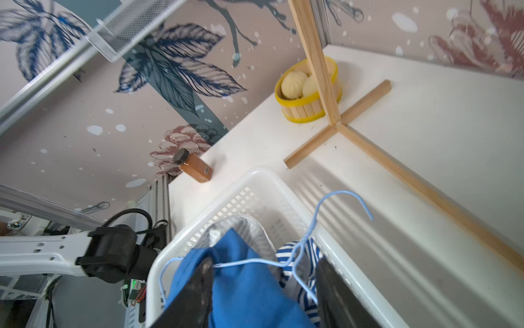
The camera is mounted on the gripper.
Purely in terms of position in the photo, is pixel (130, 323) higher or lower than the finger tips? lower
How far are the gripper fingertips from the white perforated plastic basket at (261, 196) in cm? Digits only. 24.0
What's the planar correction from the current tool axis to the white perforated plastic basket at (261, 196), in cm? left by 0.5, then down by 11.4
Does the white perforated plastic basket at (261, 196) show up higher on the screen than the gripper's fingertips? yes
